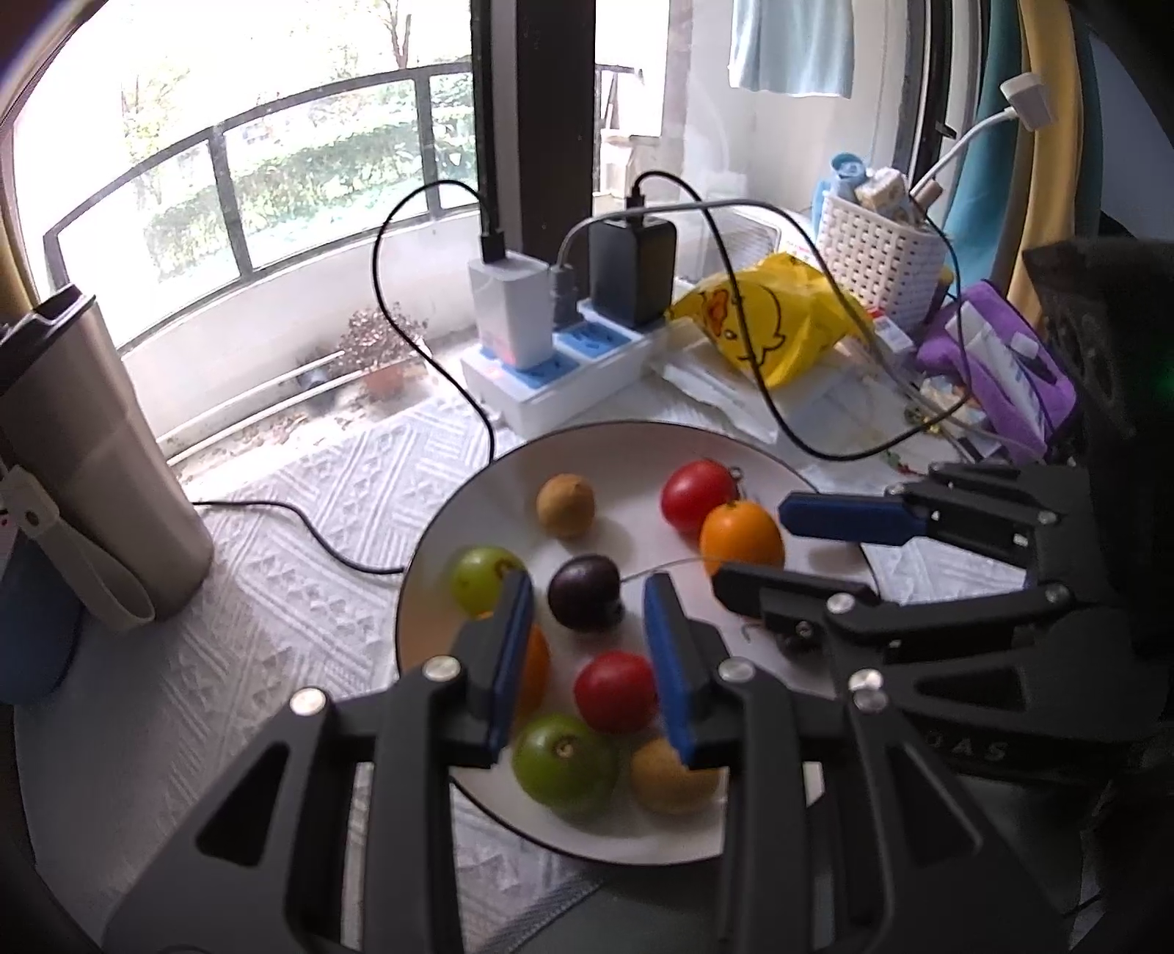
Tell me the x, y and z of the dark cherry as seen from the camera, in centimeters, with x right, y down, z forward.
0.1, 3.9, 14.6
